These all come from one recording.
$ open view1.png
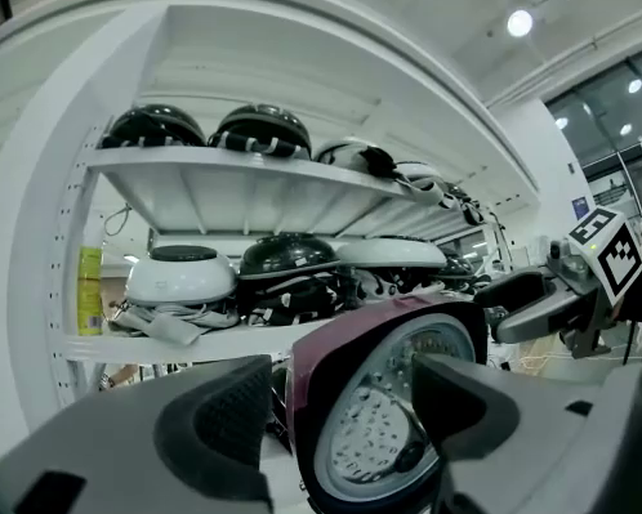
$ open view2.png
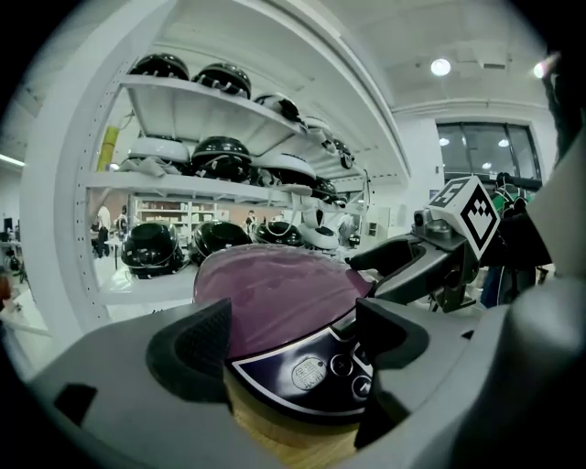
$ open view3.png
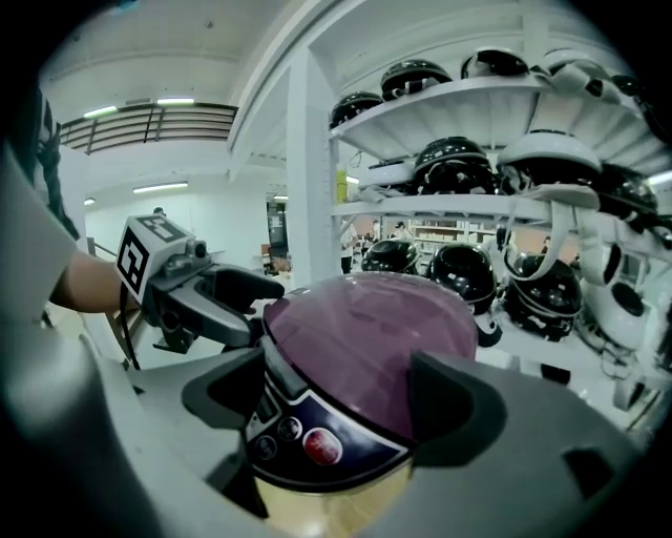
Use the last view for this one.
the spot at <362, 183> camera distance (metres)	0.657
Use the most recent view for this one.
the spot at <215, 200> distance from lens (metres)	3.085
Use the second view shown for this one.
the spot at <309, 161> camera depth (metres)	1.232
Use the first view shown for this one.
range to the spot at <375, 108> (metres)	1.316
